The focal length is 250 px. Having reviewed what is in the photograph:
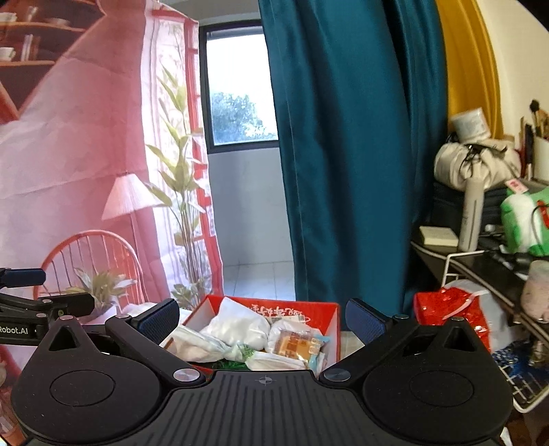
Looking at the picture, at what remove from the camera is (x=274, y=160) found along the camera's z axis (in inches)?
79.82

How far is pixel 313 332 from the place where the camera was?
0.493 meters

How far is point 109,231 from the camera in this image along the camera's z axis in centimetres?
67.3

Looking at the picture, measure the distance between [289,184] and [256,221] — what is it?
1643 mm

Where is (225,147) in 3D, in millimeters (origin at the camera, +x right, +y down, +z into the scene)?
(-314, -799, 2090)

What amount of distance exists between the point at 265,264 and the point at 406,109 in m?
1.958

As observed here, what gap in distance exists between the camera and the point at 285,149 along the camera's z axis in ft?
1.742

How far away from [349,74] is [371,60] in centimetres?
5.5

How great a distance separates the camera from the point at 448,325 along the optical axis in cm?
7.2

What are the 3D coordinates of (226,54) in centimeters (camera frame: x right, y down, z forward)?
(-32.1, -169.4, 188.3)

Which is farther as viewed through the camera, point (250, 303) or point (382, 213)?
point (250, 303)

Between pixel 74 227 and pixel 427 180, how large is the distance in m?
0.951

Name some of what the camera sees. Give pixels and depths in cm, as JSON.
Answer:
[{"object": "cluttered dark shelf", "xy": [480, 261], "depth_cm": 37.2}, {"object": "wrapped snack packet", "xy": [297, 345], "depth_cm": 44.7}, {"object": "teal curtain", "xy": [343, 154], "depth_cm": 47.5}]

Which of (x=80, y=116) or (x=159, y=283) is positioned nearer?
(x=80, y=116)

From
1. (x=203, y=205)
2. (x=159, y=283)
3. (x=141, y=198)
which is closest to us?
(x=141, y=198)

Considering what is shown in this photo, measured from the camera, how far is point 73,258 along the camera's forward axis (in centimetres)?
55.5

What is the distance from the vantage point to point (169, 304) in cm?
11.3

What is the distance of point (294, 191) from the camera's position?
556 millimetres
